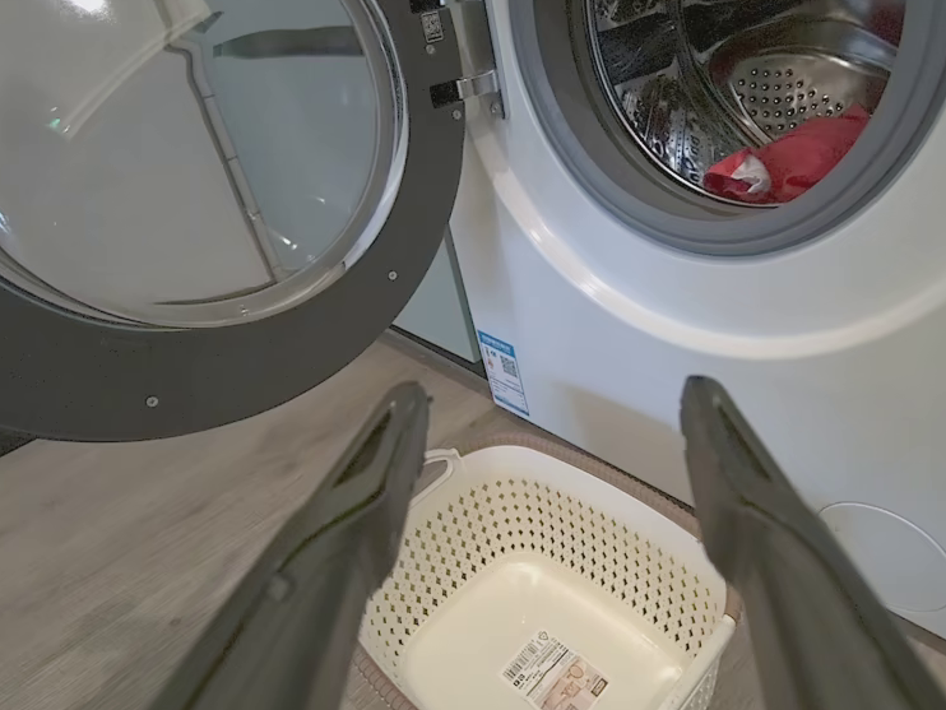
Question: To move the washing machine located at (144, 69) away from the middle of the image, do I slide it left or right?
Answer: Left

Question: If the washing machine located at (144, 69) were shoved to the right across the picture, would it head toward the middle or the edge?
Answer: The middle

